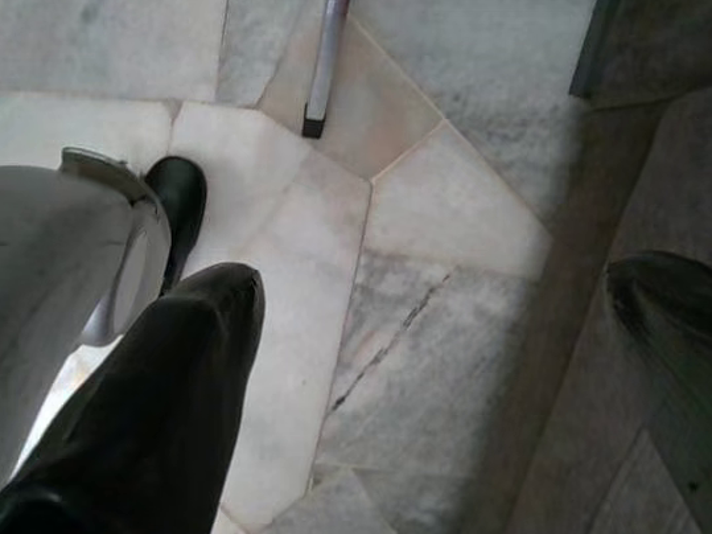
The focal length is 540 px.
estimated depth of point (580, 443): 42.8 cm
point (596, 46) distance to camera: 57.8 cm
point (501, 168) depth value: 64.5 cm
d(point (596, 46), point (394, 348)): 41.9 cm
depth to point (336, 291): 65.7 cm
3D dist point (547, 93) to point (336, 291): 34.6 cm
